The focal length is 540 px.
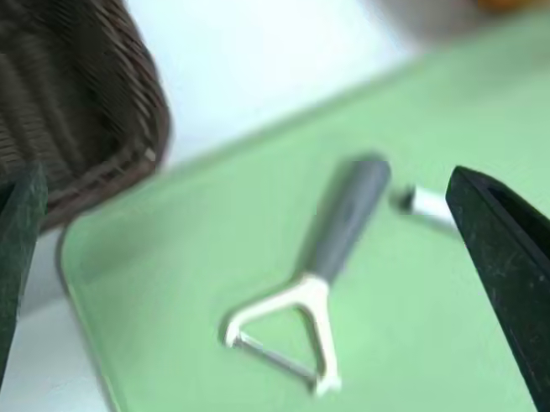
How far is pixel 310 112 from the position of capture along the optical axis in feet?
1.184

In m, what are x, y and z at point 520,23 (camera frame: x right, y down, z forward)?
(0.165, -0.124, 0.387)

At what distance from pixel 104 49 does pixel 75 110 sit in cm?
8.7

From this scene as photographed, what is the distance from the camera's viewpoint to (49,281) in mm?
325

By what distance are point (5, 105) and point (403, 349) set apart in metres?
0.296

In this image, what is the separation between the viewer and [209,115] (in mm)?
365

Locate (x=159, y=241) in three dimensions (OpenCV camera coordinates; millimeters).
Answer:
(-73, 22, 335)

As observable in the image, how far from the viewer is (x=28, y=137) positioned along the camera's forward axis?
33.9 cm

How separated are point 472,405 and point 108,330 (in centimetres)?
21.2

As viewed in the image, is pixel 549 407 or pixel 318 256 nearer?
pixel 549 407

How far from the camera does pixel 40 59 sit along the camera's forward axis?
35.4 cm

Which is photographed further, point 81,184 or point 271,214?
point 271,214

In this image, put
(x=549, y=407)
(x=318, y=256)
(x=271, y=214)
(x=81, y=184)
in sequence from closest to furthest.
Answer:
(x=549, y=407) → (x=81, y=184) → (x=318, y=256) → (x=271, y=214)

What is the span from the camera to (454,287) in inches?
13.24

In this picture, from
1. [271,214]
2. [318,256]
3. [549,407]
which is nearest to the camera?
[549,407]

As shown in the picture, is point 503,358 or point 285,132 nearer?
point 503,358

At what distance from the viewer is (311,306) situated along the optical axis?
12.47 inches

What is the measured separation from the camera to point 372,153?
0.359m

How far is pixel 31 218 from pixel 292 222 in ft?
0.806

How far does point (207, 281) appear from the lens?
1.081 feet

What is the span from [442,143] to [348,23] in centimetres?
10.8

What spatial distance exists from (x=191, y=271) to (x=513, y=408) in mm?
197

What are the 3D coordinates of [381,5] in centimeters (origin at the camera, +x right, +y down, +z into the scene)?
(7.5, -14.3, 39.6)
